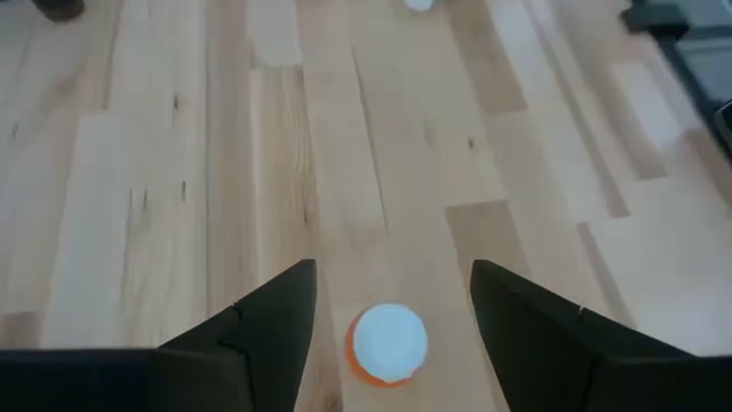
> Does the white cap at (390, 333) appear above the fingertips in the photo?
No.
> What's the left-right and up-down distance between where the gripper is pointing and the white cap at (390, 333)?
0cm to the left and 3cm down in the gripper's own frame.
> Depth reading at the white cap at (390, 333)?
About 13cm from the camera.
